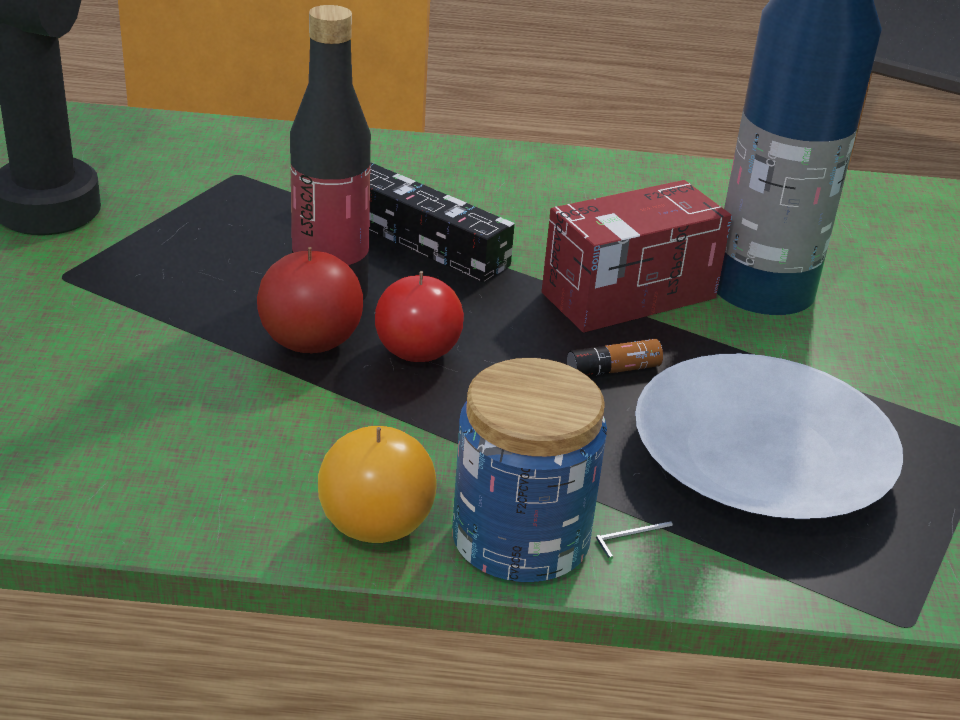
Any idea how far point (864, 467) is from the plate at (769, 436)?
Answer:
The distance is about 7.0 centimeters.
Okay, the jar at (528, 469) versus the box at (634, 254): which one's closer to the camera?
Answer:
The nearer one is the jar.
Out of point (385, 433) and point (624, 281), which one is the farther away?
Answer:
Point (624, 281), I'd say.
